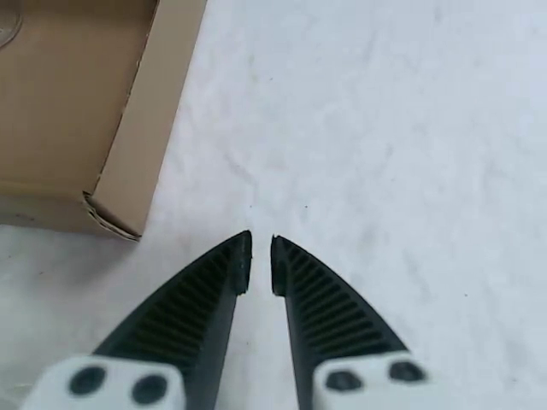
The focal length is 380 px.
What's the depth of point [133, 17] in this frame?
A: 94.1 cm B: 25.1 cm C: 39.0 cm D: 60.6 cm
B: 25.1 cm
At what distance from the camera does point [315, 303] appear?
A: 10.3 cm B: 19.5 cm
A: 10.3 cm
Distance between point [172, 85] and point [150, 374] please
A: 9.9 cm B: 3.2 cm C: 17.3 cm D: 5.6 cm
C: 17.3 cm
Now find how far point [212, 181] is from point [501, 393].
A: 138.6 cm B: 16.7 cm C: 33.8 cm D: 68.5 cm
B: 16.7 cm
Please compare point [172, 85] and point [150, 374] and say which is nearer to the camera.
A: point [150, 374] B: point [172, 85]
A: point [150, 374]
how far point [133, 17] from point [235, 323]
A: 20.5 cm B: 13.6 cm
A: 20.5 cm
